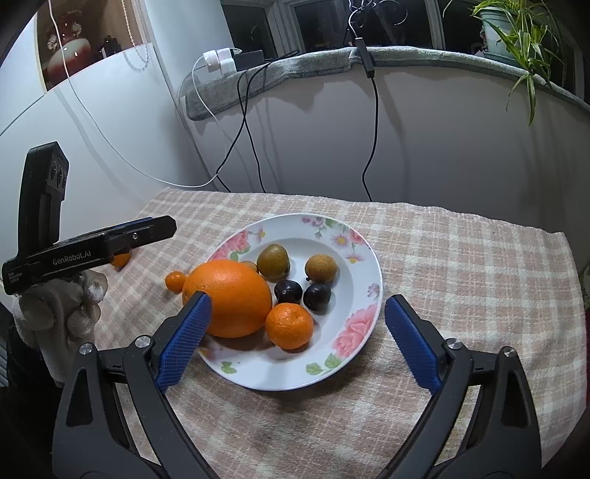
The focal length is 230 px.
Operator: how about pixel (424, 161), is it farther than 70 cm from the camera
Robot: No.
Operator: Which of these two is further from the camera: pixel (239, 245), pixel (299, 376)? Reply in plain English.
Robot: Pixel (239, 245) is farther.
Operator: Distance from camera: which is greater, pixel (331, 78) or pixel (361, 266)? Reply in plain English.
Robot: Pixel (331, 78) is the more distant one.
Operator: Tell me how far it is between pixel (361, 266) and pixel (369, 383). (in centimetres) Reply in plain English.
Robot: Looks like 10.1 cm.
Operator: Which one is more distant from the lens: pixel (311, 73) or pixel (369, 383)? Reply in plain English.
Robot: That would be pixel (311, 73).
Operator: Estimate the real-world distance between pixel (299, 376) and pixel (424, 161). (in centimetres) Reply in plain English.
Robot: Close to 39.0 cm.
Operator: how far is pixel (311, 73) from pixel (331, 78) in real life
(in centimetres) Reply in plain English.
Robot: Around 3.5 cm, point to point.
